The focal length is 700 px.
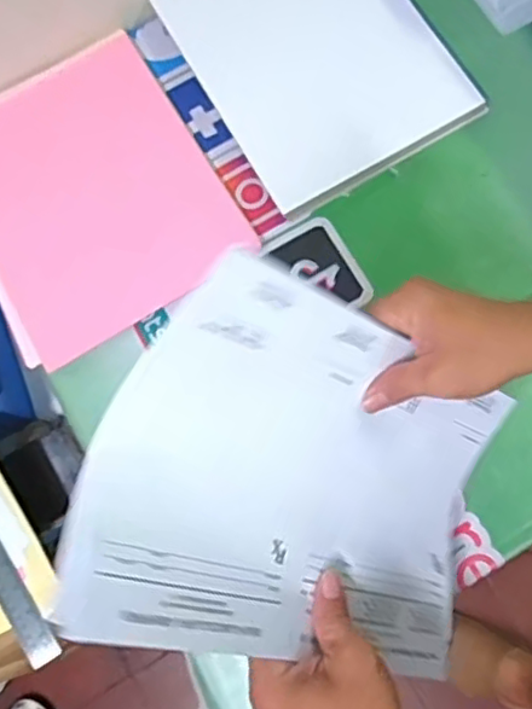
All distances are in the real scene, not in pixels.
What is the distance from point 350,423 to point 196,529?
11.8cm

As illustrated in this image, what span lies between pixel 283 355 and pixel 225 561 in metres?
0.12

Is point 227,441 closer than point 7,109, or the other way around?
point 227,441

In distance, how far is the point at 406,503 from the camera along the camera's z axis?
49.9 cm

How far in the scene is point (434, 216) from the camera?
2.026ft

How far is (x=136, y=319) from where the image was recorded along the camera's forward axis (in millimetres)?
646

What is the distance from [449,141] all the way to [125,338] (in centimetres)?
34.5

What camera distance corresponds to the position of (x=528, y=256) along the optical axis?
0.59 meters

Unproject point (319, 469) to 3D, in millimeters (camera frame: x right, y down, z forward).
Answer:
(36, 73, 449)

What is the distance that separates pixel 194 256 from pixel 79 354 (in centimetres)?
13.1

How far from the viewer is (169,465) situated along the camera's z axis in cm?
38.2

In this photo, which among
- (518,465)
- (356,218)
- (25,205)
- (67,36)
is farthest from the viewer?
(67,36)

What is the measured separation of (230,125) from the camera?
2.189 feet

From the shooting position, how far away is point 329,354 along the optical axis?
413 mm

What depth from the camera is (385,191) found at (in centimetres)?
63.3

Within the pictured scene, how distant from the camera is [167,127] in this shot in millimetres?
696

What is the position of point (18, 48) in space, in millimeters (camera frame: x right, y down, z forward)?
(-252, -319, 778)

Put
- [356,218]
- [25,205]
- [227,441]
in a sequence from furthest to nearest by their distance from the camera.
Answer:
[25,205] > [356,218] > [227,441]

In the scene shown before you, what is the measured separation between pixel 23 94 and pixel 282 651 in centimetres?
57.0

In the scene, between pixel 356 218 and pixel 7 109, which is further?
pixel 7 109

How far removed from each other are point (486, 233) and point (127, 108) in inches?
14.32

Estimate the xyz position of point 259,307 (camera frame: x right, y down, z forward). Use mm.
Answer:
(-2, -24, 370)

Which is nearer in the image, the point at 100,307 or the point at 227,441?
the point at 227,441
